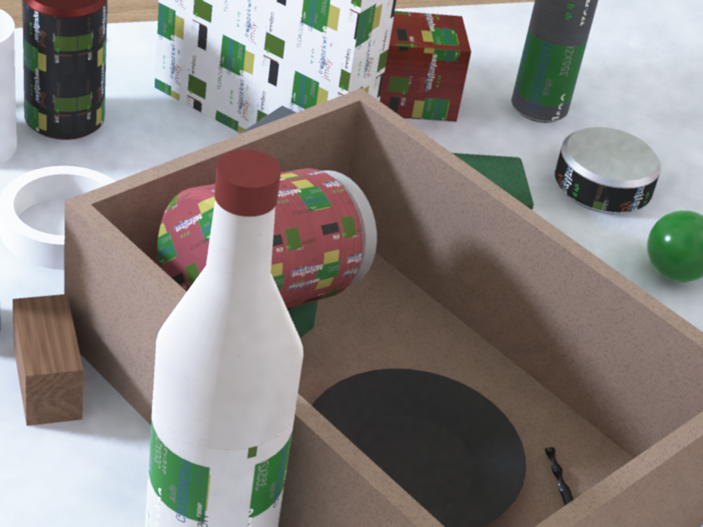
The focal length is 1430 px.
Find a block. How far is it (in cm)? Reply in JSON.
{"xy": [47, 359], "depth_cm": 91.6}
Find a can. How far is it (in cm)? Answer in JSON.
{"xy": [64, 66], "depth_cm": 112.9}
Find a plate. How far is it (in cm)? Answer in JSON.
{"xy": [432, 440], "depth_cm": 95.9}
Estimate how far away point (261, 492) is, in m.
0.769
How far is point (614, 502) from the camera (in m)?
0.792
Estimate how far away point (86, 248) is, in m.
0.925
